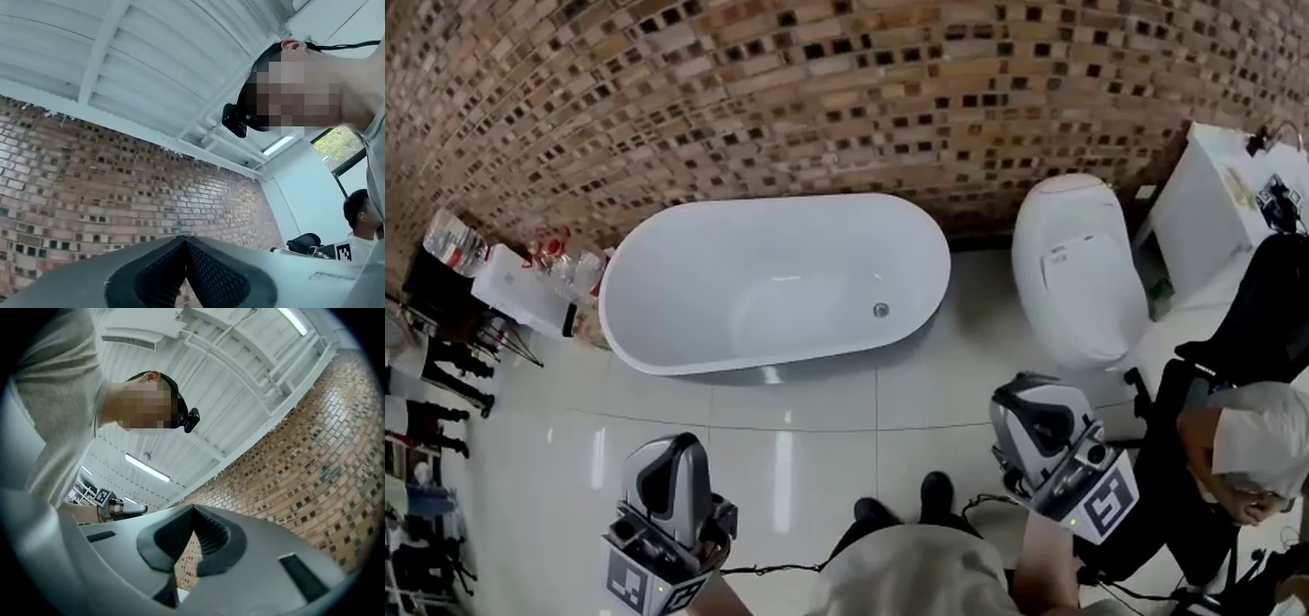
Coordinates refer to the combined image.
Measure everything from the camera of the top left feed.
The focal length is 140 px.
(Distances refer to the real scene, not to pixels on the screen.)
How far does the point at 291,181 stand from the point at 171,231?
99.65 inches

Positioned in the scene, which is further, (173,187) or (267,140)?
(267,140)

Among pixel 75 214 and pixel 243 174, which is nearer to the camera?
pixel 75 214

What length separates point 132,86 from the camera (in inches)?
53.02

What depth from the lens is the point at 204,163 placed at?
1904 mm

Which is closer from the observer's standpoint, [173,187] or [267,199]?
[173,187]

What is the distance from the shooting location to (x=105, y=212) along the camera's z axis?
0.77 m

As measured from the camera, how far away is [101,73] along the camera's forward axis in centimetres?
114.9

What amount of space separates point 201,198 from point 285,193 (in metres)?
2.02

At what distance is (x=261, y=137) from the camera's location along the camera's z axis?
91.47 inches

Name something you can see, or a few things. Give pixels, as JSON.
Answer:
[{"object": "white slatted ceiling", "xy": [121, 23]}]

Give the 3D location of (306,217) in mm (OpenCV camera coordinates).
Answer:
(2085, 1114, 2067)

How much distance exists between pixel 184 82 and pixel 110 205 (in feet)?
4.49

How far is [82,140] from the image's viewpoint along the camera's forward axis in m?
0.93

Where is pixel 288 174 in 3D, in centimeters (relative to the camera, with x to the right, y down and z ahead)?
(188.7, 38.8, 252.6)

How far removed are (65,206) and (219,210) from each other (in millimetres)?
1441

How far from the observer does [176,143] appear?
1.71m

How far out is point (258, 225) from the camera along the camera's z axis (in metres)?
1.92
